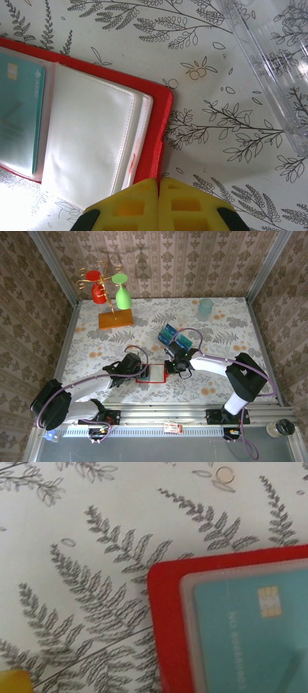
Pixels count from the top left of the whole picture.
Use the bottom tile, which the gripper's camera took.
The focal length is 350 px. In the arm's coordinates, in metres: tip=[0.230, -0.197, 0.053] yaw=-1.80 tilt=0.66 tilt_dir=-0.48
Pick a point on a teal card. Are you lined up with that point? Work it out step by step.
Teal card: pixel (277, 672)
Going straight down, the gripper lands at: (189, 669)
Error right in the picture ≈ 0.031 m
Error up in the picture ≈ -0.002 m
Picture right, in the arm's axes = (cos(yaw), sin(yaw)) = (cos(-1.80), sin(-1.80)) = (-0.227, -0.974)
Picture up, in the arm's axes = (-sin(yaw), cos(yaw)) = (0.974, -0.227)
Move = error right × picture right + error up × picture up = 0.031 × (-0.227, -0.974) + (-0.002) × (0.974, -0.227) = (-0.009, -0.030) m
Goal = tip + move = (0.230, -0.197) + (-0.009, -0.030) = (0.221, -0.227) m
Distance to move = √((-0.009)² + (-0.030)²) = 0.031 m
Lined up (within 0.02 m)? 0.031 ≥ 0.02, so no
